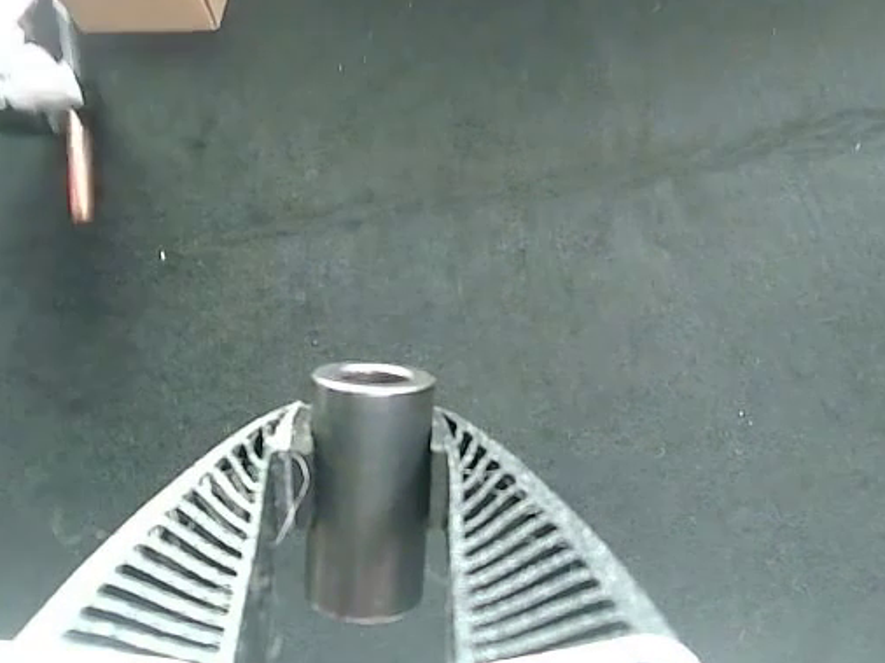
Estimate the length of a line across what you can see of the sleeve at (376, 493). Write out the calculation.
Real size ≈ 1.9 cm
Opposite edges: (313, 491), (429, 495)
Size in the image = sqrt((429 - 313)^2 + (495 - 491)^2) = 116 px
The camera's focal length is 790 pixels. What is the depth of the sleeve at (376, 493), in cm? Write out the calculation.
Depth = focal length * real size / size in the image = 790 * 1.9 / 116 = 12.9 cm
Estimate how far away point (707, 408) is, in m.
0.261
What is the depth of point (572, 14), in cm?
35.2
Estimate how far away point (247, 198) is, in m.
0.325
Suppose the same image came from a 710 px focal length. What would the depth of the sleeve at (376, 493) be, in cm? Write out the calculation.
Depth = focal length * real size / size in the image = 710 * 1.9 / 116 = 11.6 cm
